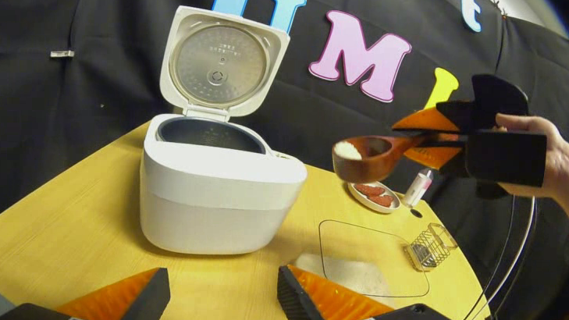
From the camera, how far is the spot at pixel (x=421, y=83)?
90.1 cm.
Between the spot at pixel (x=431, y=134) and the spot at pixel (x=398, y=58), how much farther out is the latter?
59.1 cm.
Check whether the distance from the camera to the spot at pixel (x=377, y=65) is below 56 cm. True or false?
False.
